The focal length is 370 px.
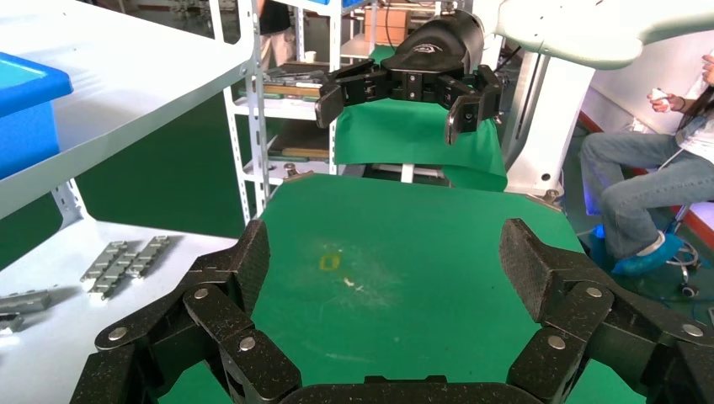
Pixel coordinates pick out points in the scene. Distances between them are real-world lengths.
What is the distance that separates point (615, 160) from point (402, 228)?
4.647ft

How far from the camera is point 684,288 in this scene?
4.931 ft

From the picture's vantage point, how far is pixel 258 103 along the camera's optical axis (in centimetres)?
58.5

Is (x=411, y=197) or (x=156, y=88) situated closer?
(x=156, y=88)

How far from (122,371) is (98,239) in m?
0.760

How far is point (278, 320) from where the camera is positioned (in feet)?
1.509

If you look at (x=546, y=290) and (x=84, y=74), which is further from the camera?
(x=84, y=74)

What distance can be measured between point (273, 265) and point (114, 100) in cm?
28.4

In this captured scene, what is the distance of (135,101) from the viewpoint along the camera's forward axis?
1.304 ft

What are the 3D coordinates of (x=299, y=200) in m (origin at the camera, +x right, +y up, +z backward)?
(-0.107, 0.011, -0.673)

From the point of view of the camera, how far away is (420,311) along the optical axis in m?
0.485

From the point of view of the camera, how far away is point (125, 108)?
38.0 centimetres

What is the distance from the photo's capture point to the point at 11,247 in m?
1.506

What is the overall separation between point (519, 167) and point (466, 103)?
5.070ft

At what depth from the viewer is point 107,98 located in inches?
15.64

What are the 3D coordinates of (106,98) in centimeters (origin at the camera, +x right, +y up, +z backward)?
(-27.3, 11.7, -39.5)

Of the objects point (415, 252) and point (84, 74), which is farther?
point (415, 252)
